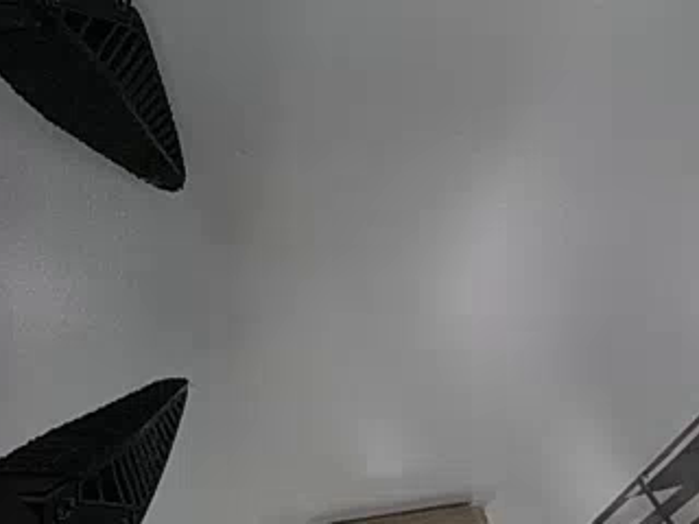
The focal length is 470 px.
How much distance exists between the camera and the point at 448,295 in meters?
0.24

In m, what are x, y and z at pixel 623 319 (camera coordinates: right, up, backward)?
(0.172, -0.036, -0.286)

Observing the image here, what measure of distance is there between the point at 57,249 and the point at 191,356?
7.6 centimetres

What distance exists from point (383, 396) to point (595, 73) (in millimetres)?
198

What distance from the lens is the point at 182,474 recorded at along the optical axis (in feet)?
0.93

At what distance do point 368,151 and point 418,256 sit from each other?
61 millimetres

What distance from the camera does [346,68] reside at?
0.503 ft

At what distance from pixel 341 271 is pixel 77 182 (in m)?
0.10

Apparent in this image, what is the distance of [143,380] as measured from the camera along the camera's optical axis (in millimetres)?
225

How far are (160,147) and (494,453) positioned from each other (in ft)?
1.06

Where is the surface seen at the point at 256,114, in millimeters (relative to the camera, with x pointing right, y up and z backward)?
(-30, 49, -158)

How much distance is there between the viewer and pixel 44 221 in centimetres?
16.7

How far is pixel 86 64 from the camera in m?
0.13

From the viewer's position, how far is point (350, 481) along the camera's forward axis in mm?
333

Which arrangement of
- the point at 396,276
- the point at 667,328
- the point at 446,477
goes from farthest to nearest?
the point at 446,477
the point at 667,328
the point at 396,276

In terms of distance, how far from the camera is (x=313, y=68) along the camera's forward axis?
15.1 cm

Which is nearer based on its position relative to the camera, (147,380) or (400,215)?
(400,215)

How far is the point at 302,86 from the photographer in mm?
154

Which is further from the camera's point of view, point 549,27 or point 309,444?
point 309,444

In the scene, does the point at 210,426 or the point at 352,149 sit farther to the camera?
the point at 210,426

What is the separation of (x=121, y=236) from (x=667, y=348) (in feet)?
1.14

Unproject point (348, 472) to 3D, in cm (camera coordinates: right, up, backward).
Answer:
(0.0, -14.5, -32.6)

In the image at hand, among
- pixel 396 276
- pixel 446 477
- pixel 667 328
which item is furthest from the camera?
pixel 446 477
